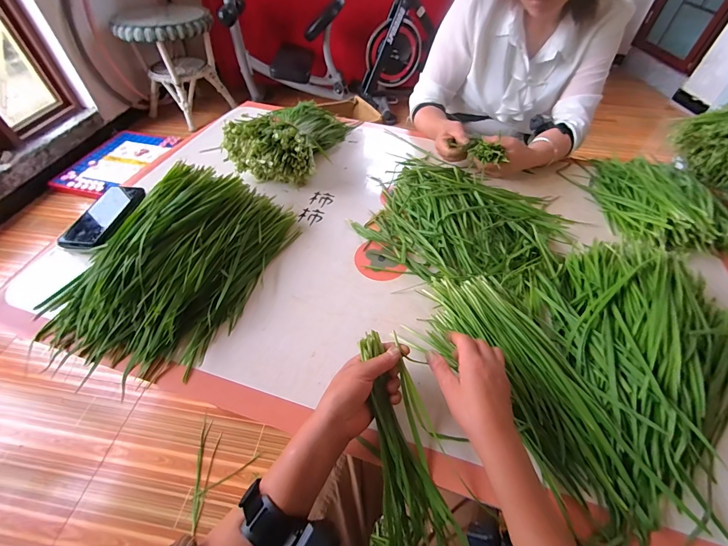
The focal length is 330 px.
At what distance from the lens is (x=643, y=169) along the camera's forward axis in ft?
2.246

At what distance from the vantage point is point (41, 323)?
0.486 meters

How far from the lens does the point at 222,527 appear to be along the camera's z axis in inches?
12.89

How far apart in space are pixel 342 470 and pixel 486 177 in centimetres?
68.4

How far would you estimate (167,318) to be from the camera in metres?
0.452

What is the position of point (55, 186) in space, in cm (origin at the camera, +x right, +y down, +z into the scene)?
(-156.1, -43.9, 165.7)

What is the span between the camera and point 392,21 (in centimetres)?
210.0

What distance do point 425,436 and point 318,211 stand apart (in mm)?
448

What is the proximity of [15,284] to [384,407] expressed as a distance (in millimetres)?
600

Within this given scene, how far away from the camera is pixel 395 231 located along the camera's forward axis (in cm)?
62.0

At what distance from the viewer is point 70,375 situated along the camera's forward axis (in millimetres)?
1182

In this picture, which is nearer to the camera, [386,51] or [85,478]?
[85,478]

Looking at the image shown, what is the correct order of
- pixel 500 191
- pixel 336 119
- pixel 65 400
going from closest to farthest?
pixel 500 191 → pixel 336 119 → pixel 65 400

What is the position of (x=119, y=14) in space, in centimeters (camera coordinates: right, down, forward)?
(-149.8, -158.0, 200.7)

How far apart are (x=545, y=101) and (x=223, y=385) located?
127.4cm

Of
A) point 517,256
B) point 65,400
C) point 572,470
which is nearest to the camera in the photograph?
point 572,470

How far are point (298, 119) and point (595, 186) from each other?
2.229ft

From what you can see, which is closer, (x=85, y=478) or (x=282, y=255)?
(x=282, y=255)

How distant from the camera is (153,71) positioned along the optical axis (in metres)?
2.123

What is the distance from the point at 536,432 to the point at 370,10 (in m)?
2.670

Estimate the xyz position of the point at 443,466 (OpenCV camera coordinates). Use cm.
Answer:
(9.3, 22.5, 38.2)

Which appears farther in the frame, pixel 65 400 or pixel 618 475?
pixel 65 400

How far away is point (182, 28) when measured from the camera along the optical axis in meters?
1.886
